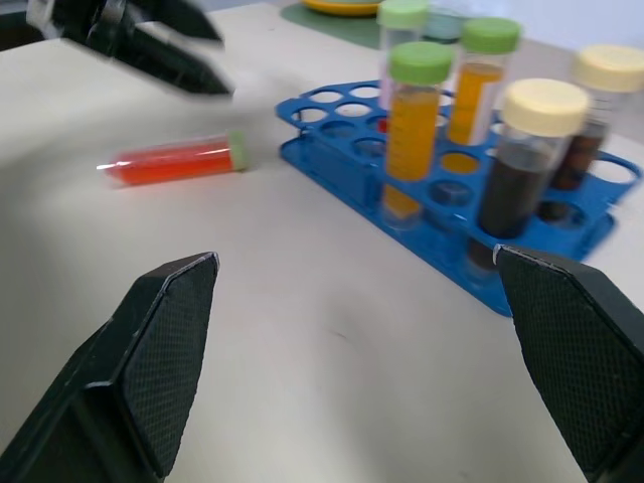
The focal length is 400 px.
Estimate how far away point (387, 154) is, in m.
0.253
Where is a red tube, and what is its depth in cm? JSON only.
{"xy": [172, 160], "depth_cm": 31.4}
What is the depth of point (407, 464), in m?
0.161
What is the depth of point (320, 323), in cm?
21.9
